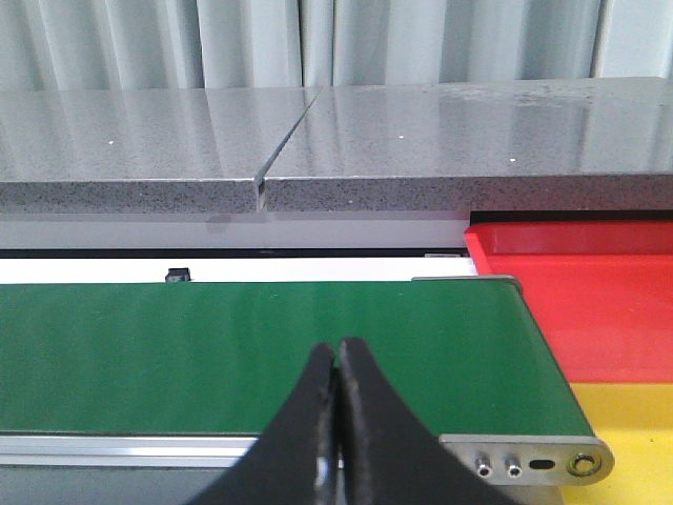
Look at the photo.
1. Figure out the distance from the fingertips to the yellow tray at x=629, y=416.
About 0.294 metres.
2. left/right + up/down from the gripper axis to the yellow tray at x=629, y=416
0.183 metres to the right, 0.150 metres down.
